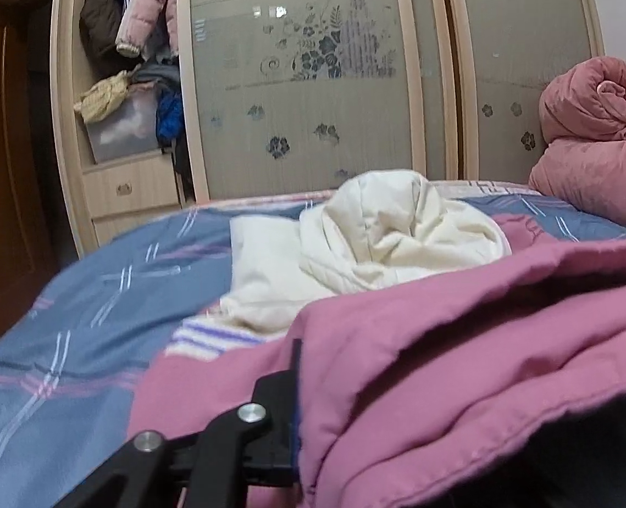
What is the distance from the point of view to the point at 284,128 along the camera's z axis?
3.545 ft

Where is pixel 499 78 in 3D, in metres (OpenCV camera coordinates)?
(0.713, -0.676, 1.022)

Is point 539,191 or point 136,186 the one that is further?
point 136,186

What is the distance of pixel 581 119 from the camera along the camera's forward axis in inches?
27.07

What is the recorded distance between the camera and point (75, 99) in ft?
3.35

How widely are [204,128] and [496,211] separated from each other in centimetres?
93.8

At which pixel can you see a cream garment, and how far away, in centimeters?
[384, 242], 38.8 centimeters

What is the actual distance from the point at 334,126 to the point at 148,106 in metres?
0.70

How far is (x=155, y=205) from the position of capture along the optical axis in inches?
46.89

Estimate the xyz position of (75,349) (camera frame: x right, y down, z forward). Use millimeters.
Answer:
(-268, 105, 300)

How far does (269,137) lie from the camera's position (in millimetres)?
1087

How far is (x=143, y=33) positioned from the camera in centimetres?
91.8

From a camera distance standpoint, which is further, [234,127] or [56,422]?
[234,127]

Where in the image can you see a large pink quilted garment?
[478,352]

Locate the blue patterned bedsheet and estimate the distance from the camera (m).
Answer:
(39, 380), 0.256 m

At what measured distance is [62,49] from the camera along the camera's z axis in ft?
2.90

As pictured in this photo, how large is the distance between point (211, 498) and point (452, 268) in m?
0.33

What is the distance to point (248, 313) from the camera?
34.4 centimetres

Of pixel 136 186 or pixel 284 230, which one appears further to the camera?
pixel 136 186

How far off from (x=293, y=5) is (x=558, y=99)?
3.000 ft
